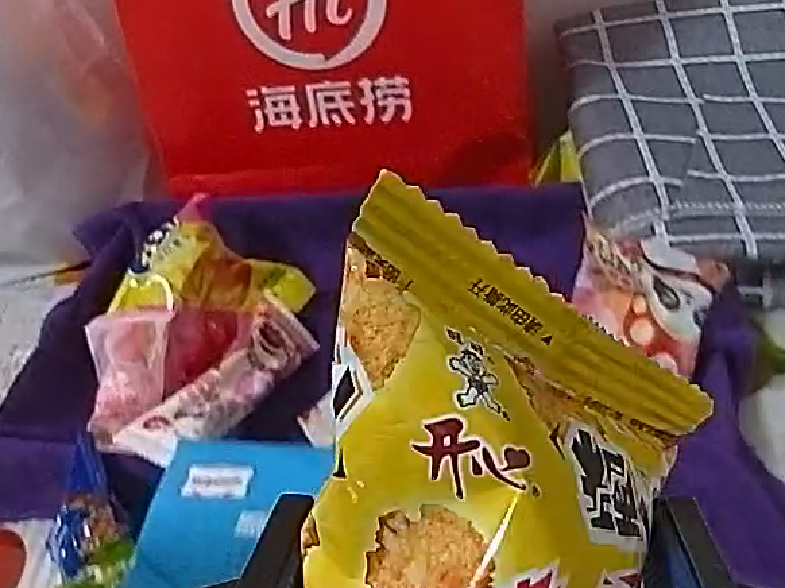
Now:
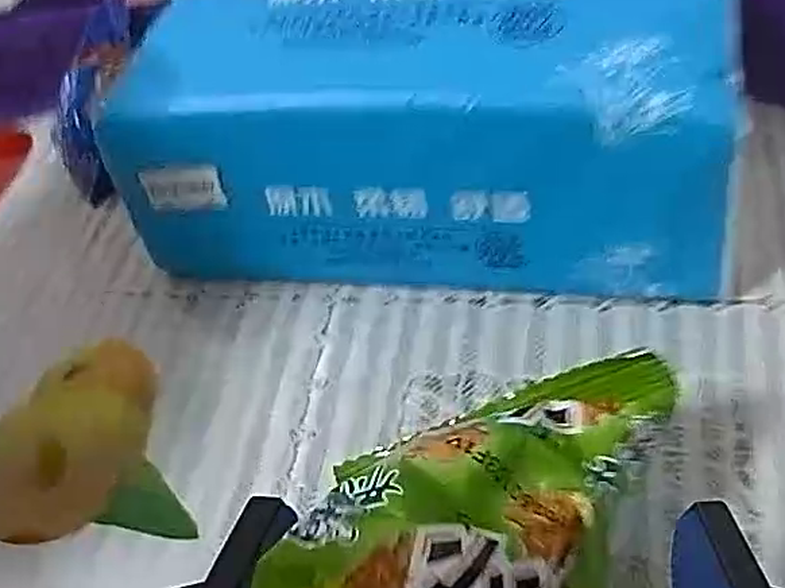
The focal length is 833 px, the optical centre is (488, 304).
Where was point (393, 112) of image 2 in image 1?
out of view
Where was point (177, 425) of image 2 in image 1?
out of view
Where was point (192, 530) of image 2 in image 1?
out of view
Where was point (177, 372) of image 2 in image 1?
out of view
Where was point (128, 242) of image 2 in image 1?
out of view
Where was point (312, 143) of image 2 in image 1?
out of view
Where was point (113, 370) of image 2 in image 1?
out of view
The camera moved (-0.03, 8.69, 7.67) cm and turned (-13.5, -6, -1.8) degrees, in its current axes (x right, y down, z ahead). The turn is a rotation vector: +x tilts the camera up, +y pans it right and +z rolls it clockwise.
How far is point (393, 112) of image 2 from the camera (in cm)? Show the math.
In image 1: out of view, so can't triangulate
Depth: about 17.2 cm
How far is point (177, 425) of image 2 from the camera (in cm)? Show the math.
In image 1: out of view, so can't triangulate
Depth: about 19.3 cm
